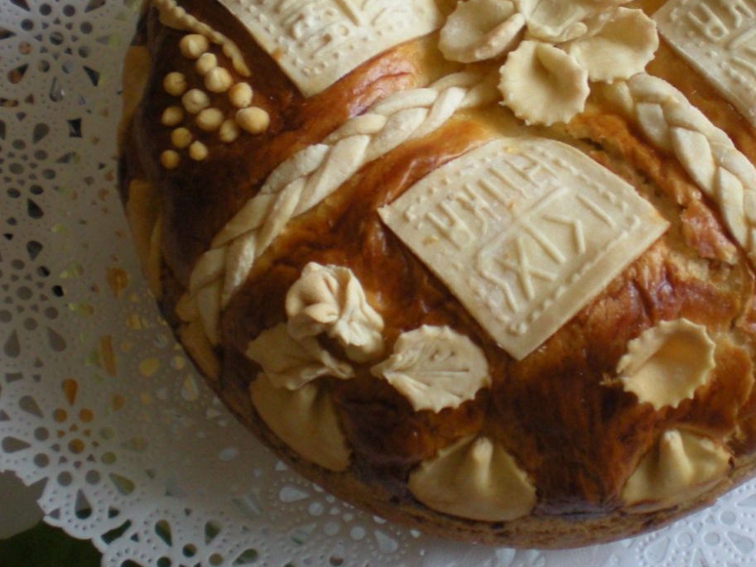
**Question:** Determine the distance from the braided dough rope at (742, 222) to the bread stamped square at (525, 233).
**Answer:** About 7.1 centimetres.

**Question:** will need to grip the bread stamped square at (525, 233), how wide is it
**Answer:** Looks like 6.9 centimetres.

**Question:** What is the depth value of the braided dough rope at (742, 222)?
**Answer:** 42.5 centimetres.

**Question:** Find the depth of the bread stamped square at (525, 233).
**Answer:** The camera is 41.3 centimetres from the bread stamped square at (525, 233).

